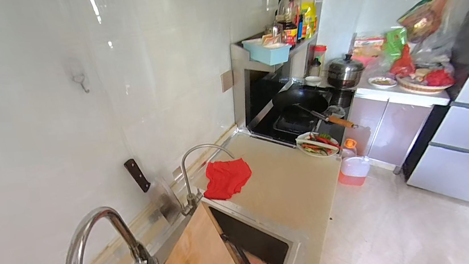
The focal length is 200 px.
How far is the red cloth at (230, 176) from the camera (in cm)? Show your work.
Endpoints: (205, 174), (251, 174)
Actual size ≈ 21.1 cm
Size in the image = 251 - 205 = 46 px
Distance = focal length × actual size / size in the image = 200 × 21.1 / 46 = 91.7 cm
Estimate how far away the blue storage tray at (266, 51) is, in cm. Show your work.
Endpoints: (241, 43), (289, 53)
Actual size ≈ 23.1 cm
Size in the image = √((289 - 241)² + (53 - 43)²) = 49 px
Distance = focal length × actual size / size in the image = 200 × 23.1 / 49 = 94.3 cm
